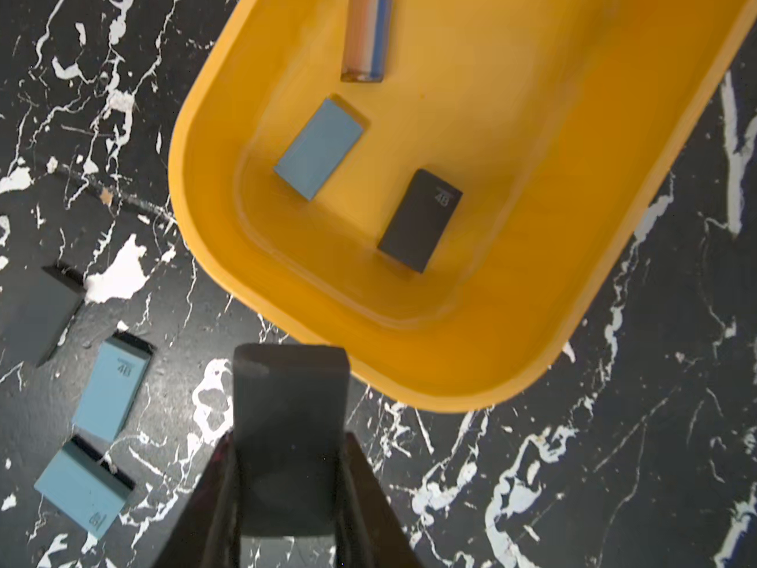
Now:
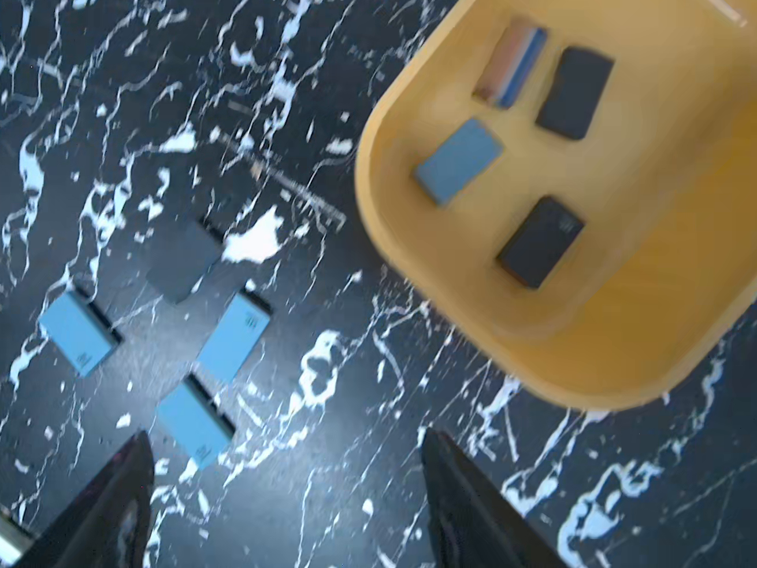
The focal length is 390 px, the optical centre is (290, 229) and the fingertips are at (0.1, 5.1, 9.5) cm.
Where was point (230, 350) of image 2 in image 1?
[107, 404]
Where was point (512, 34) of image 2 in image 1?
out of view
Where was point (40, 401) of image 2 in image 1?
out of view
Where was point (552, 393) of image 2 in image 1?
[425, 400]
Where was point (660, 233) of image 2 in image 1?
[538, 189]
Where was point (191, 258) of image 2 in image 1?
[48, 310]
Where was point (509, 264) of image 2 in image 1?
[391, 251]
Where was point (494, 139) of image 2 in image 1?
[356, 116]
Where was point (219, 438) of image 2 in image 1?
[113, 500]
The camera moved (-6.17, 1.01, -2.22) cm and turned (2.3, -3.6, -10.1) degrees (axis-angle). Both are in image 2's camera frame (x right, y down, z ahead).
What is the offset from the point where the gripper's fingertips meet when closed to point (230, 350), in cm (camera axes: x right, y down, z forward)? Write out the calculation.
Same point in image 1: (107, 404)
Lens distortion: small
With the camera's turn undone = (107, 404) rotated by (-2.3, 3.6, 10.1) degrees = (105, 385)
Shift in x = 105 - 230 = -125 px
Pixels from centre = 105 - 290 = -185 px
Depth = (focal length * move right - pixels from centre * move ahead) / shift = (390 * (-6.17) - (-185) * (-2.22)) / (-125) = (-2406.3 - 410.7) / (-125) = -2817 / (-125) = 22.5 cm
Right of the camera ≈ -3.5 cm
Down from the camera ≈ 6.5 cm
Offset = (right, down, depth) - fingertips = (-3.5, 6.5, 22.5) - (0.1, 5.1, 9.5) = (-3.6, 1.4, 13.0) cm
If I closed now, would that point be between the fingertips? no
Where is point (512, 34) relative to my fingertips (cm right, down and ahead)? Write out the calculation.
Same point in image 1: out of view, so can't triangulate
Depth ≈ 21.6 cm
Right of the camera ≈ 12.3 cm
Down from the camera ≈ -10.1 cm
Offset = (right, down, depth) - fingertips = (12.3, -10.1, 21.6) - (0.1, 5.1, 9.5) = (12.2, -15.2, 12.1) cm
If I closed now, would that point be between the fingertips? no
